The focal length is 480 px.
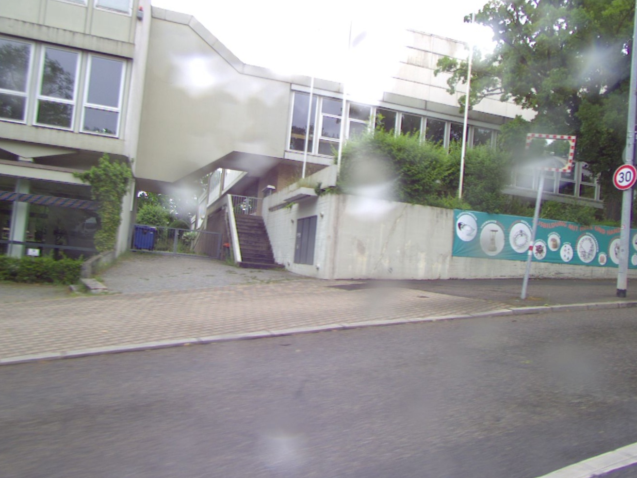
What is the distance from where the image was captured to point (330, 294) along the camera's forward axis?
1014 centimetres

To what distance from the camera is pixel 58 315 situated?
6982mm

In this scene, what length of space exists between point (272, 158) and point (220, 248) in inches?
221

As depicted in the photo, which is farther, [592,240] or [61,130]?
[592,240]

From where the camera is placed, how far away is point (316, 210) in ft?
48.7

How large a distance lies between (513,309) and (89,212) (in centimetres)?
1655

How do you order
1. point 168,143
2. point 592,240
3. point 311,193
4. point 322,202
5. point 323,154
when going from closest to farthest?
point 322,202, point 311,193, point 592,240, point 168,143, point 323,154

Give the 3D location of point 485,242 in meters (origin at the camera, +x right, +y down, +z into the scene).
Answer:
(5.44, 0.11, 16.02)

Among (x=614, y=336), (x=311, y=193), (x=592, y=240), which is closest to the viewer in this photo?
(x=614, y=336)

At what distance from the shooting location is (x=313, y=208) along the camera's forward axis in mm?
15145

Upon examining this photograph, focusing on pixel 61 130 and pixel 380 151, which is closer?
pixel 380 151

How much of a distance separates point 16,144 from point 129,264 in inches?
232

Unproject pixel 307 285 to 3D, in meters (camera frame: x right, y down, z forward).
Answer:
(-0.28, 1.06, 11.43)

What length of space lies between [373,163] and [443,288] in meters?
4.68

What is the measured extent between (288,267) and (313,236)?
2706 mm

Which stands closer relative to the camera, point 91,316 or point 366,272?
point 91,316

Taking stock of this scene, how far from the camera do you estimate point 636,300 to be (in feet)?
37.9

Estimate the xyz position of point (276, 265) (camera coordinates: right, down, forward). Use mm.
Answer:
(-1595, 963, 17878)

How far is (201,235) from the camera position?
33.0 meters

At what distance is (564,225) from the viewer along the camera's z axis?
17.5 m

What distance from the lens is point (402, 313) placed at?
332 inches

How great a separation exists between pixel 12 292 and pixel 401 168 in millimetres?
10908

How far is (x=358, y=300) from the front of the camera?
31.6 feet
